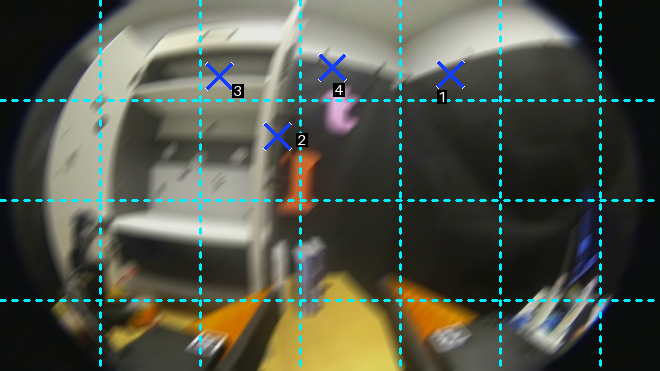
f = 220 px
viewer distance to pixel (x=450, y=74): 80.3 cm
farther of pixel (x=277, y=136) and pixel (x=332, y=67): Pixel (x=332, y=67)
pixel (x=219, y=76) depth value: 61.3 cm
